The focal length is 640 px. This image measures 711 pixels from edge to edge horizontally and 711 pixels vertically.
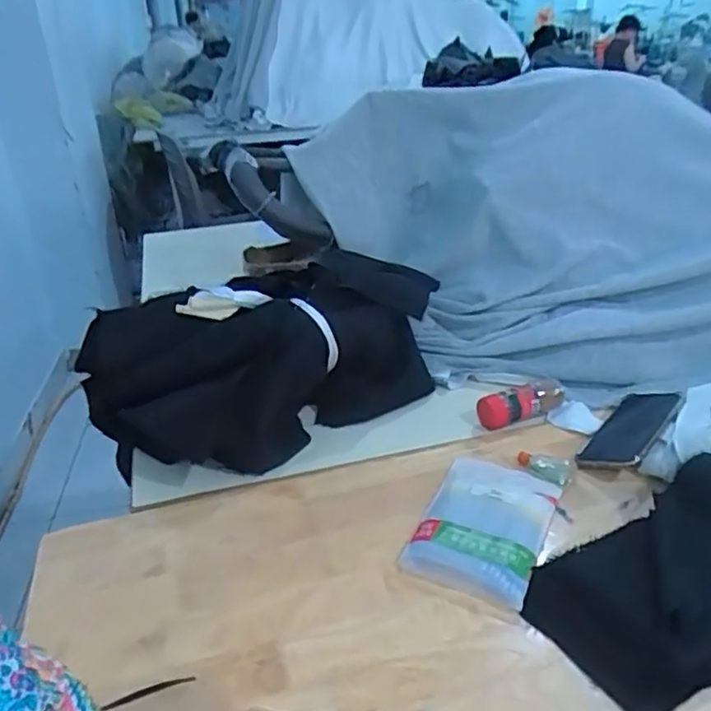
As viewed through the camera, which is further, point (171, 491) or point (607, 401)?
point (607, 401)

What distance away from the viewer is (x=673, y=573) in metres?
0.515

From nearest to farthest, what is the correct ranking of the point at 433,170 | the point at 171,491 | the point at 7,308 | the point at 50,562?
the point at 50,562 → the point at 171,491 → the point at 433,170 → the point at 7,308

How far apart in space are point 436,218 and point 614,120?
0.975 feet

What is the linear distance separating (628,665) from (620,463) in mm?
237

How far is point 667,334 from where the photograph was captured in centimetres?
82.5

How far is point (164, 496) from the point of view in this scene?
69.9 cm

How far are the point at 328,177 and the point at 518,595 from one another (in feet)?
2.661

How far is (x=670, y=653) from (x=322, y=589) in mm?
281

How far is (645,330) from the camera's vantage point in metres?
0.828

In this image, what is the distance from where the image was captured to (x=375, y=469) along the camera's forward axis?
0.708 metres

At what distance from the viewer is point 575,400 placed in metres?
0.812

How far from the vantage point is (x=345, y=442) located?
0.784 meters

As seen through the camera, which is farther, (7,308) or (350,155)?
(7,308)

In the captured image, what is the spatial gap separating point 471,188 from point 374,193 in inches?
7.95

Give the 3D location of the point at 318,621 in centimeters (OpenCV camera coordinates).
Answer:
(-3.1, 22.4, 53.6)

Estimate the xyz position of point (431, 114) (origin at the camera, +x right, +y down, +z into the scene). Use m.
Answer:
(0.119, -0.377, 0.998)

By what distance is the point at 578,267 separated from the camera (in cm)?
88.4

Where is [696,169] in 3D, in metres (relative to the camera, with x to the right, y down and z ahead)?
(0.463, -0.253, 0.866)

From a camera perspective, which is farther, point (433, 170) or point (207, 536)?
point (433, 170)

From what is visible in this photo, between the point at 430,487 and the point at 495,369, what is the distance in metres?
0.266

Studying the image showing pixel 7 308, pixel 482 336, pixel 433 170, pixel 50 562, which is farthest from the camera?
pixel 7 308

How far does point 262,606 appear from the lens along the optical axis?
0.555 metres
